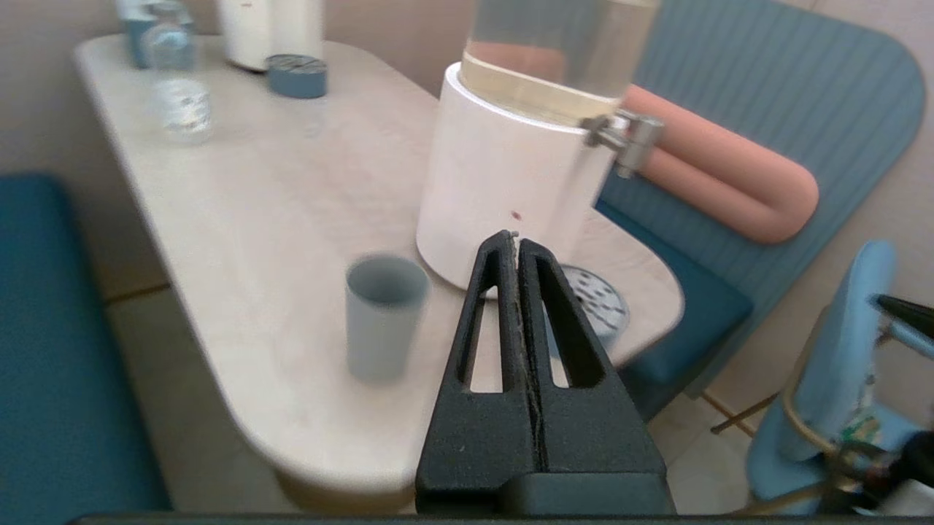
Give me the signed offset of the cup from the camera along each of the axes x right, y down, z forward, in centimeters. [-7.0, 4.1, 41.3]
Provide the 3D position vector of the tap in the camera's frame, axes x right, y down, z forward, in centimeters. [16.2, -13.2, 47.8]
